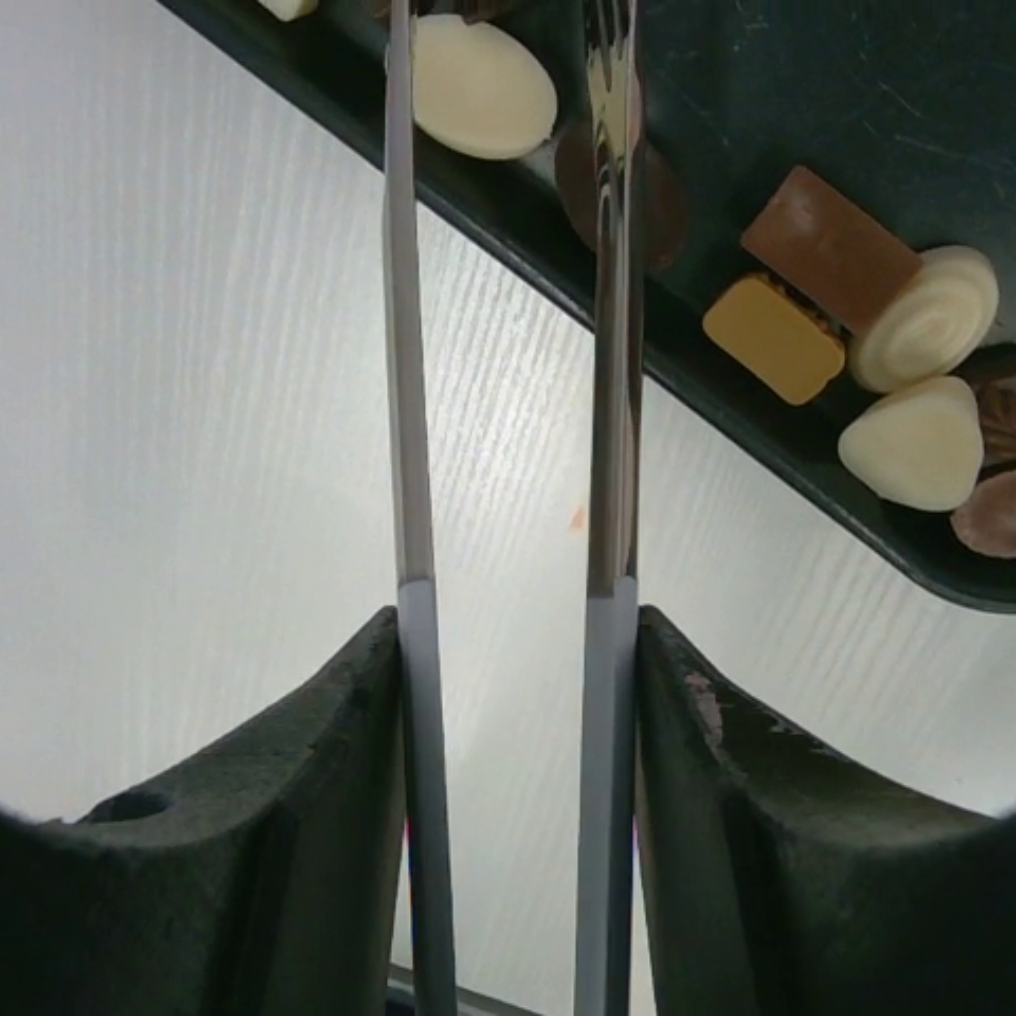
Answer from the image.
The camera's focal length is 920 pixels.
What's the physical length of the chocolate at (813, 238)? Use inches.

Best guess, 1.4 in.

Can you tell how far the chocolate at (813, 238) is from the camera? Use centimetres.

Somewhere near 20.1 cm.

